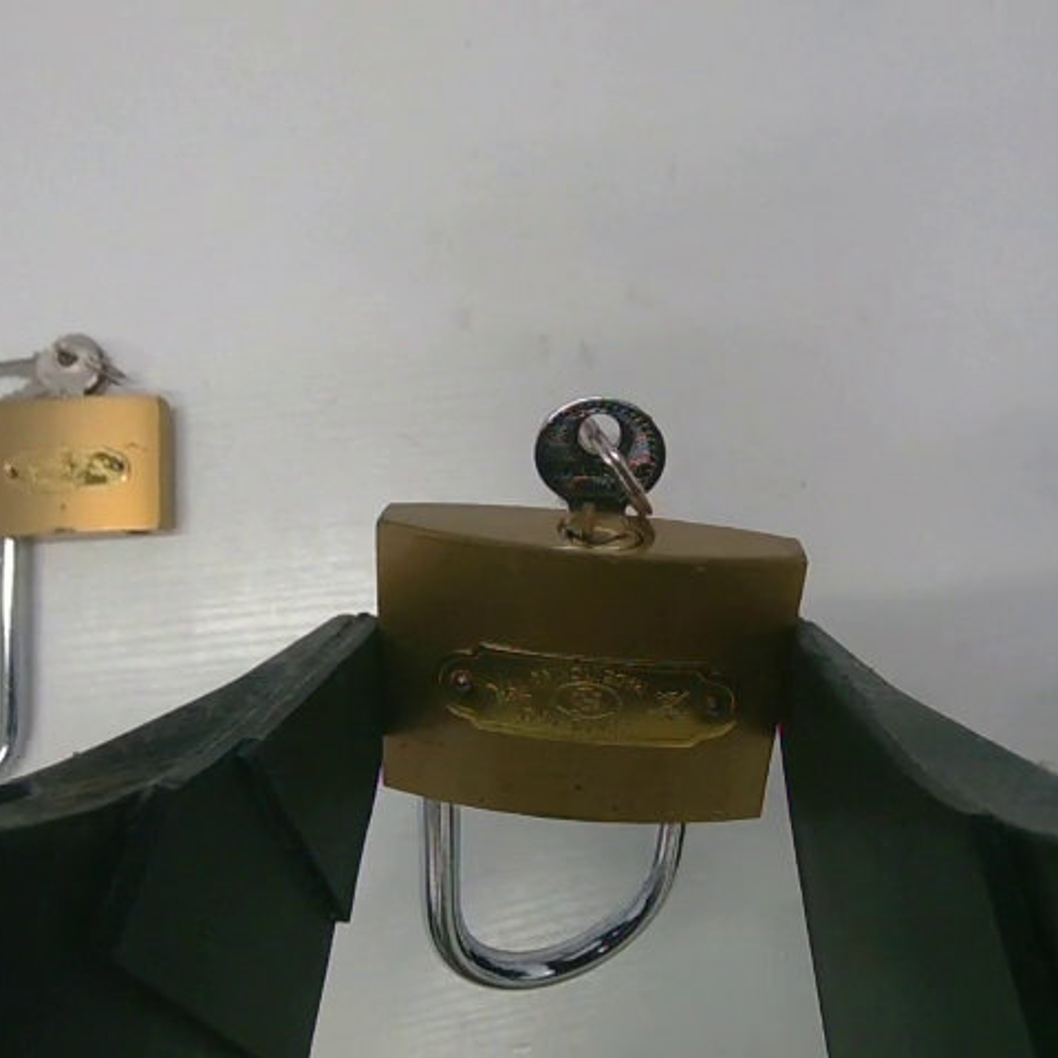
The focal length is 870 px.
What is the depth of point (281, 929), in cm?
9.8
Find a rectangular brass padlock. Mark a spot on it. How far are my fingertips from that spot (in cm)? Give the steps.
Where the fingertips would meet: at (584, 631), depth ~ 15.0 cm
Rectangular brass padlock: at (69, 463), depth ~ 27.5 cm
Forward = object depth - fingertip depth = 27.5 - 15.0 = 12.5 cm
Right of the fingertips ~ -17.0 cm
Down from the fingertips ~ -4.0 cm
Total distance = sqrt(forward**2 + right**2 + down**2) = sqrt(12.5**2 + (-17.0)**2 + (-4.0)**2) = 21.5 cm
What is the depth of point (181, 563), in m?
0.291
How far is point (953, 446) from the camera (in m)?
0.332
